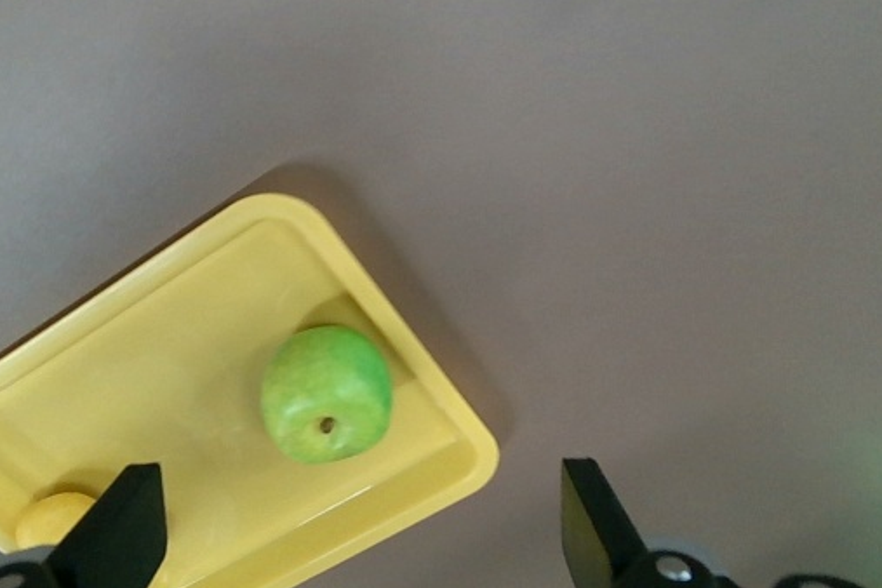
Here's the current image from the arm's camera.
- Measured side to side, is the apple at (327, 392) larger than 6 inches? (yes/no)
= no
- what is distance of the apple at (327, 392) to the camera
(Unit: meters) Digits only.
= 0.389
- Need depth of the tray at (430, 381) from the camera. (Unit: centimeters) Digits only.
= 43.5
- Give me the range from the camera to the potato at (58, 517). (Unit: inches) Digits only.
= 18.2
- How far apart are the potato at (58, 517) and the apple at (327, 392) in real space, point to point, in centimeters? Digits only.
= 23.5
